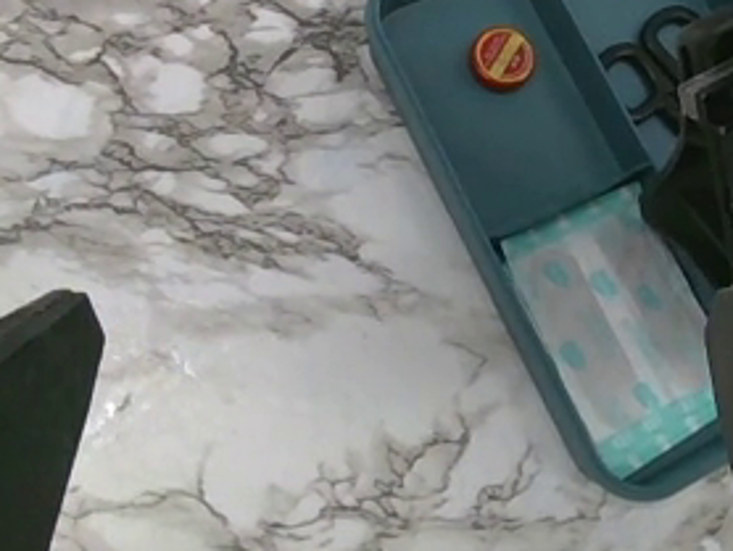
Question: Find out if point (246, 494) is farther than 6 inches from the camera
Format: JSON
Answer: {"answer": true}

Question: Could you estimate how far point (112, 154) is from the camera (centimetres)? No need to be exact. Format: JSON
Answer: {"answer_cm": 39}

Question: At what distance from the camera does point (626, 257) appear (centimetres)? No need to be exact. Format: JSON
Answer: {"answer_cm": 40}

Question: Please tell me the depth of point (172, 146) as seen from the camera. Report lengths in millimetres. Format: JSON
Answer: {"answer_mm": 390}

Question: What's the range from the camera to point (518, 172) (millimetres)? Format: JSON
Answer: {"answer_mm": 402}

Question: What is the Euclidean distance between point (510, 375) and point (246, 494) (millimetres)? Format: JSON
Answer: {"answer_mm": 103}

